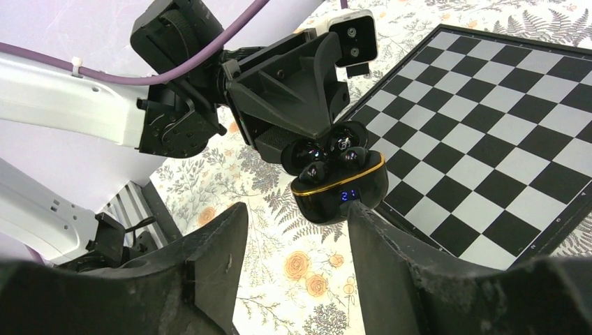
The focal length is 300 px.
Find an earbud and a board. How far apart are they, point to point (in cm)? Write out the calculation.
Earbud: pixel (313, 176), depth: about 16.1 cm
Board: pixel (475, 114), depth: about 38.0 cm
Difference in the image plane: about 22.9 cm
Depth difference = 38.0 - 16.1 = 21.9 cm
Straight-line distance = sqrt(difference in the image plane^2 + depth difference^2) = sqrt(22.9^2 + 21.9^2) = 31.7 cm
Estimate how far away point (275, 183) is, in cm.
50.7
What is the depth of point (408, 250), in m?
0.084
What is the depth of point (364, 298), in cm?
11.3
